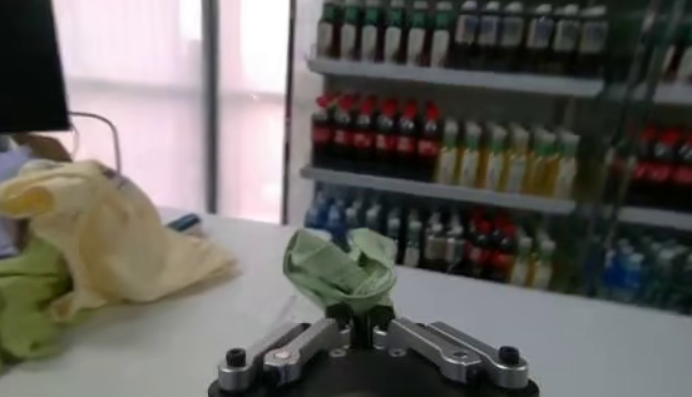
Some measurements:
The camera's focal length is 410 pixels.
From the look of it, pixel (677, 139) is 125 cm from the camera.
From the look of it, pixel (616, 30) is 121 cm from the camera.
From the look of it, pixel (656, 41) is 109 cm from the camera.
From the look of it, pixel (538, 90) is 125 cm from the camera.
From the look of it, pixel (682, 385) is 42 cm from the camera.
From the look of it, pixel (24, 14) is 91 cm from the camera.
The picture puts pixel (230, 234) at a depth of 67 cm.
